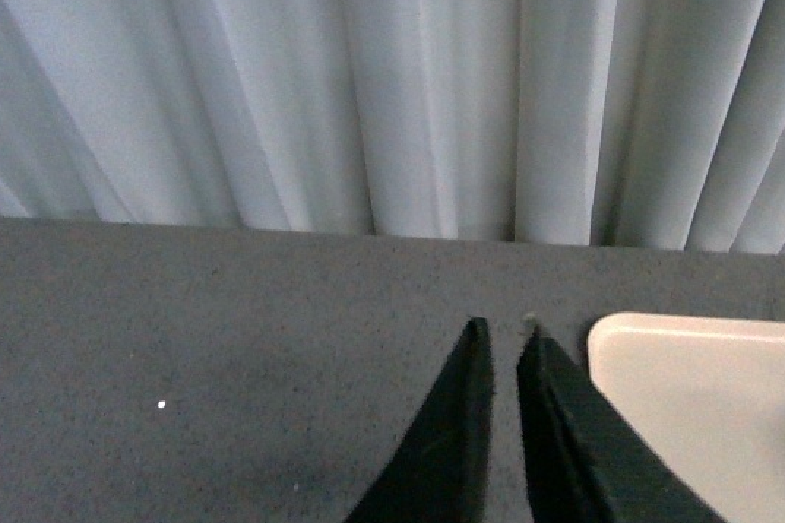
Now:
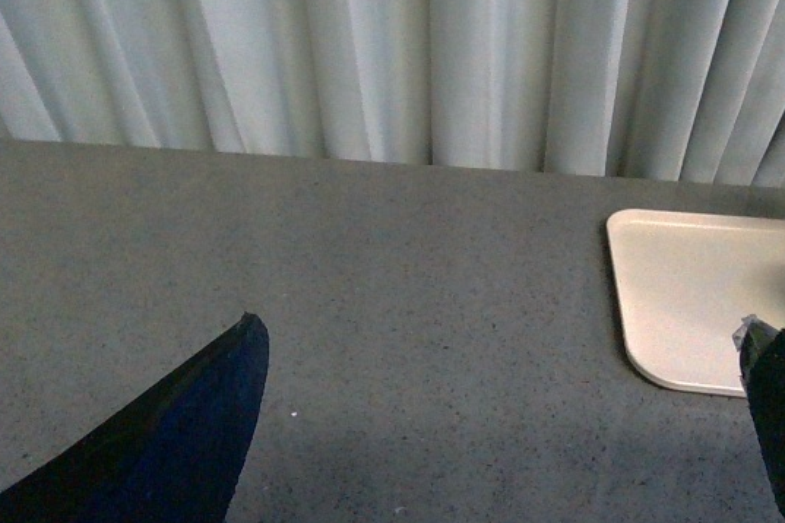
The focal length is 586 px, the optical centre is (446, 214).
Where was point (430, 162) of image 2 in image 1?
[370, 231]
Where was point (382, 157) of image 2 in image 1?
[306, 227]
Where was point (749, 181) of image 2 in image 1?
[777, 249]
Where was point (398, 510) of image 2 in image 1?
out of view
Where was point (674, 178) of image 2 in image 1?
[679, 247]
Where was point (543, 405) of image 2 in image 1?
out of view
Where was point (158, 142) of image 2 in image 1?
[27, 211]
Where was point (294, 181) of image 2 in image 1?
[189, 266]
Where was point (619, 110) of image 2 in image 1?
[607, 163]
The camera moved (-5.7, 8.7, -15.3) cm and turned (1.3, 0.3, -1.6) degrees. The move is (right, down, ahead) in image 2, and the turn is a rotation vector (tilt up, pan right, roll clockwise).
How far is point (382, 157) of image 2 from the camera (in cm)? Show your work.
Same point in image 1: (306, 227)
Lens distortion: small
With the camera's turn undone = (306, 227) rotated by (-1.3, -0.3, 1.6) degrees = (302, 236)
Shift in x = 302 − 382 = -80 px
Pixels from centre = 302 − 446 = -144 px
Depth = (focal length × move right − pixels from centre × move ahead) / shift = (586 × (-5.7) − (-144) × (-15.3)) / (-80) = (-3340.2 − 2203.2) / (-80) = -5543.4 / (-80) = 69.3 cm
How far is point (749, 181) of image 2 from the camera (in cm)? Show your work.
Same point in image 1: (777, 249)
Lens distortion: small
With the camera's turn undone = (777, 249) rotated by (-1.3, -0.3, 1.6) degrees = (772, 271)
Shift in y = 271 − 181 = 90 px
Pixels from centre = 271 − 214 = 57 px
Depth = (focal length × move down − pixels from centre × move ahead) / shift = (586 × 8.7 − 57 × (-15.3)) / 90 = (5098.2 − (-872.1)) / 90 = 5970.3 / 90 = 66.3 cm
